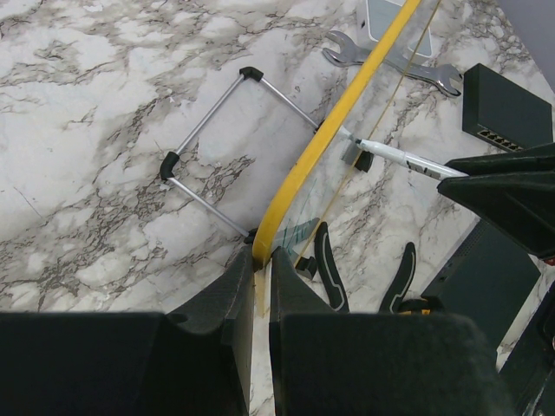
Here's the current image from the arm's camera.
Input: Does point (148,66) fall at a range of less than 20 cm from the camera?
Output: No.
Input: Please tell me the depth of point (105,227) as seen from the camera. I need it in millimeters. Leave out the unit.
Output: 276
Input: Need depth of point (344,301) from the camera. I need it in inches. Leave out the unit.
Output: 13.2
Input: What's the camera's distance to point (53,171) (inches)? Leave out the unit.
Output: 10.6
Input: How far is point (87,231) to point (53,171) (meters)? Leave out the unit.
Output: 0.056
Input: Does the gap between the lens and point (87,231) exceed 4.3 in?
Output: Yes.
